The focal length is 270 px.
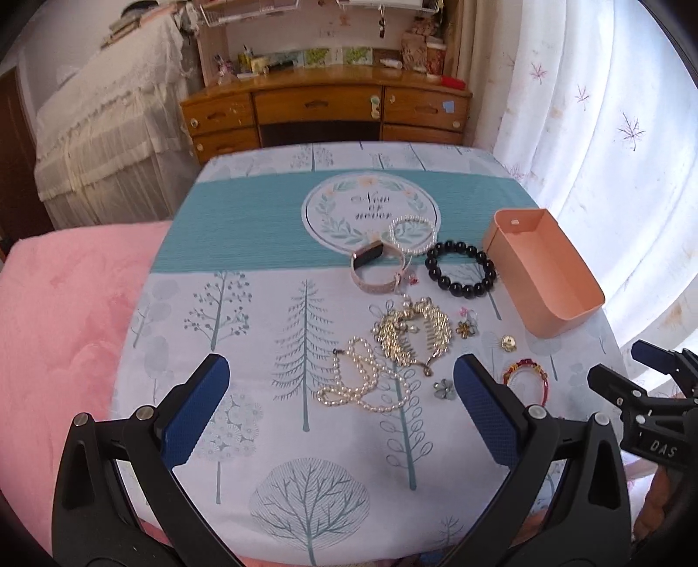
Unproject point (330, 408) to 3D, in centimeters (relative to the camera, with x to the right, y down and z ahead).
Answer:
(-1.0, 11.8, 21.7)

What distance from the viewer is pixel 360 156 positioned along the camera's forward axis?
0.493m

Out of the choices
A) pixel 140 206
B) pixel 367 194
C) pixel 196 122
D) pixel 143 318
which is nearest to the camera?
pixel 143 318

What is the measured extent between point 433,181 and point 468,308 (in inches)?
10.34

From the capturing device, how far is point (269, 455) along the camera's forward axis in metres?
0.188

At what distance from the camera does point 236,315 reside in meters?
0.277

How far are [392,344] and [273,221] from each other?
24.0 cm

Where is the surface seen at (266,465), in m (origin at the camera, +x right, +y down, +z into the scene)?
(-0.065, 0.164, 0.182)

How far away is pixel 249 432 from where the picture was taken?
7.88 inches

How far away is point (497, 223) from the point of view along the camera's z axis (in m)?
0.324

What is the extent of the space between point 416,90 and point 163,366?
107.0cm

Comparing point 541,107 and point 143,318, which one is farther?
point 541,107

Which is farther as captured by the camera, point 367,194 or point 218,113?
point 218,113

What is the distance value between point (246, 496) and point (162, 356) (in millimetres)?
175

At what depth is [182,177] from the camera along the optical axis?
1.068 meters

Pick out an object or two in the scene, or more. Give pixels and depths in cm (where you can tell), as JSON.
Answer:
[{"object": "pearl necklace", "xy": [362, 382]}, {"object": "black bead bracelet", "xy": [461, 268]}, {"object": "gold hair comb", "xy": [412, 334], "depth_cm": 26.0}, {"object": "pink blanket", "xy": [66, 327]}, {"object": "empty pink box", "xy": [545, 271], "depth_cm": 30.4}, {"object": "red string bracelet", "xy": [526, 375]}]

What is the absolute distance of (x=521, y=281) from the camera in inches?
10.22

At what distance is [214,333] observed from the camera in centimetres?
26.3
